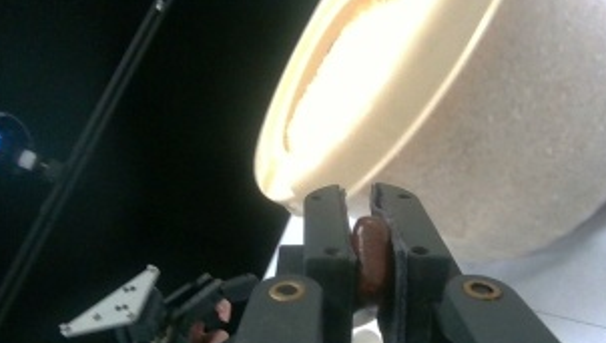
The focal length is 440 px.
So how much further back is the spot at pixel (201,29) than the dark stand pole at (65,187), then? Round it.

17 cm

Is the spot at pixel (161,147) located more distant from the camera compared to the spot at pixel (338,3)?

Yes

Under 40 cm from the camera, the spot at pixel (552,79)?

Yes

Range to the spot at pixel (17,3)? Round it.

111 cm

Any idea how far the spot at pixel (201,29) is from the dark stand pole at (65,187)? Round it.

57 cm

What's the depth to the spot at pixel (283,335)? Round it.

6 cm

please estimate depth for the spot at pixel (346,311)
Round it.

8 cm

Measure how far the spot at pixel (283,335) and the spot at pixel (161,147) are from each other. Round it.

122 cm

